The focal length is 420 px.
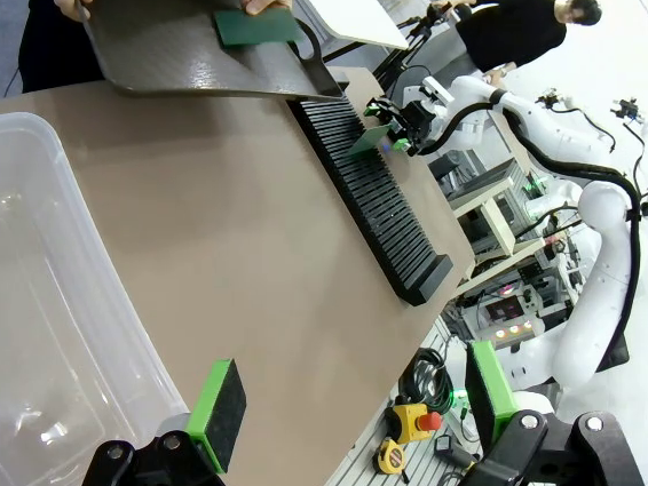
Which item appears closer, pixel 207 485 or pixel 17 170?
pixel 207 485

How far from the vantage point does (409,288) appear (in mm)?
743

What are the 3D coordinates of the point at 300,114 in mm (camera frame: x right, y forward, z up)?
(-44, 738, 235)

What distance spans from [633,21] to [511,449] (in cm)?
408.9

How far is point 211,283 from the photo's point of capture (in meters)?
0.481

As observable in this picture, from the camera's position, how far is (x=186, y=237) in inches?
18.82

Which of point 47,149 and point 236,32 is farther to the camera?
point 236,32

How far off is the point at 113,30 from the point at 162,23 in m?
0.079

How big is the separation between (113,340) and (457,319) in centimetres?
316.7

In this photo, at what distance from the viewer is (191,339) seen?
1.420 ft

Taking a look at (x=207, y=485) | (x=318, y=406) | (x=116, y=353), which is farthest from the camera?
(x=318, y=406)

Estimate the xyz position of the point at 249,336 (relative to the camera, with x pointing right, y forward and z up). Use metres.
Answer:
(-0.091, 0.490, -0.114)

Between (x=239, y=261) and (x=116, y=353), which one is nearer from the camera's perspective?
(x=116, y=353)

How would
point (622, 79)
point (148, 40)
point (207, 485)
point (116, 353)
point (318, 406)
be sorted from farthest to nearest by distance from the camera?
point (622, 79)
point (318, 406)
point (148, 40)
point (116, 353)
point (207, 485)

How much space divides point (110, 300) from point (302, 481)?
0.324 m

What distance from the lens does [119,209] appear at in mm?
426

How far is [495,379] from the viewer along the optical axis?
116 mm

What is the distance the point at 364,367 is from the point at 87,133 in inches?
19.97

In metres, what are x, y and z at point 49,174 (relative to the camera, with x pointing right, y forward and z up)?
(-0.240, 0.304, 0.059)

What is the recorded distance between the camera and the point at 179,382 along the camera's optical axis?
1.317 feet

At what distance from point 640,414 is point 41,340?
10.598 ft

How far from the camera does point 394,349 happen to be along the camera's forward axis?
0.686 meters

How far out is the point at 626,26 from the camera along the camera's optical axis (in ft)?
8.381
